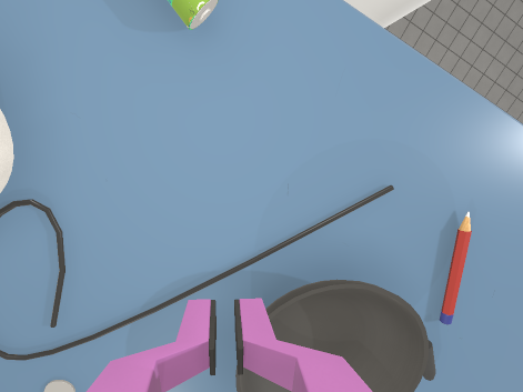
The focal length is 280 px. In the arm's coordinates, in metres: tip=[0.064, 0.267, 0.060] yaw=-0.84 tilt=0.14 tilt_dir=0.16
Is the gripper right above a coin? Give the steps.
Coin: pixel (59, 391)
Spot straight below the gripper: (214, 239)
Error right in the image ≈ -0.125 m
Error up in the image ≈ -0.120 m
Image right, in the arm's axes = (cos(yaw), sin(yaw)) = (cos(-0.84), sin(-0.84)) = (0.667, -0.745)
Image up, in the arm's axes = (-sin(yaw), cos(yaw)) = (0.745, 0.667)
Move = error right × image right + error up × image up = -0.125 × (0.667, -0.745) + (-0.120) × (0.745, 0.667) = (-0.173, 0.013) m
Target = tip + move = (0.064, 0.267) + (-0.173, 0.013) = (-0.109, 0.280) m
Length of the move = √((-0.173)² + 0.013²) = 0.173 m
Lined up (within 0.02 m)? 0.173 ≥ 0.02, so no
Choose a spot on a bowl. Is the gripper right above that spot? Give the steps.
Bowl: pixel (350, 333)
Spot straight below the gripper: (214, 239)
Error right in the image ≈ 0.106 m
Error up in the image ≈ -0.083 m
Image right, in the arm's axes = (cos(yaw), sin(yaw)) = (cos(-0.84), sin(-0.84)) = (0.667, -0.745)
Image up, in the arm's axes = (-sin(yaw), cos(yaw)) = (0.745, 0.667)
Move = error right × image right + error up × image up = 0.106 × (0.667, -0.745) + (-0.083) × (0.745, 0.667) = (0.009, -0.134) m
Target = tip + move = (0.064, 0.267) + (0.009, -0.134) = (0.073, 0.133) m
Length of the move = √(0.009² + (-0.134)²) = 0.134 m
Lined up (within 0.02 m)? 0.134 ≥ 0.02, so no
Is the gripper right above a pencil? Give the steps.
Pencil: pixel (455, 271)
Spot straight below the gripper: (214, 239)
Error right in the image ≈ 0.180 m
Error up in the image ≈ -0.031 m
Image right, in the arm's axes = (cos(yaw), sin(yaw)) = (cos(-0.84), sin(-0.84)) = (0.667, -0.745)
Image up, in the arm's axes = (-sin(yaw), cos(yaw)) = (0.745, 0.667)
Move = error right × image right + error up × image up = 0.180 × (0.667, -0.745) + (-0.031) × (0.745, 0.667) = (0.097, -0.155) m
Target = tip + move = (0.064, 0.267) + (0.097, -0.155) = (0.161, 0.112) m
Length of the move = √(0.097² + (-0.155)²) = 0.183 m
Lined up (within 0.02 m)? 0.183 ≥ 0.02, so no
